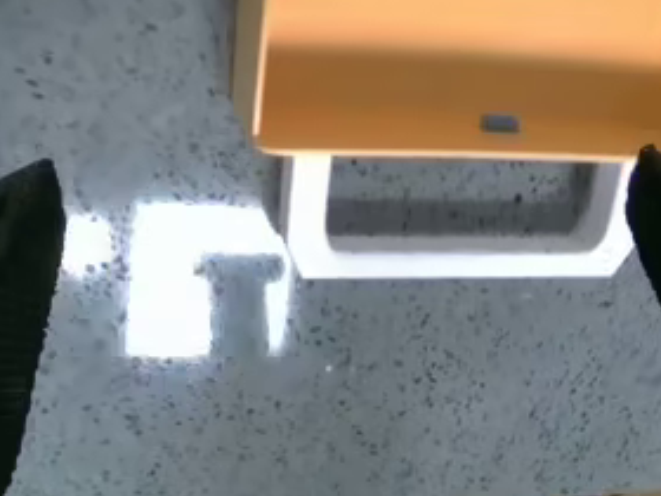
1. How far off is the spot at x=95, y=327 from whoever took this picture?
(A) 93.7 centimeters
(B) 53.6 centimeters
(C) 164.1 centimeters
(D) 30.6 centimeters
(D) 30.6 centimeters
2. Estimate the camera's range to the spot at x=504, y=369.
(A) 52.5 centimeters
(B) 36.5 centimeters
(B) 36.5 centimeters
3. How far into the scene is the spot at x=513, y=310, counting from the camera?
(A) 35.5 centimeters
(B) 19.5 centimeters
(A) 35.5 centimeters
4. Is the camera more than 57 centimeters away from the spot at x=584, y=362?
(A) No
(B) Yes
(A) No
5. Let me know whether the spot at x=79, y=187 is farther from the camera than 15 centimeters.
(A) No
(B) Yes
(B) Yes
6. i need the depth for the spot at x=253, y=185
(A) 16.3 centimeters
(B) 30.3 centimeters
(B) 30.3 centimeters
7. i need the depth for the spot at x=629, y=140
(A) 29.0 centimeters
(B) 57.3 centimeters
(A) 29.0 centimeters
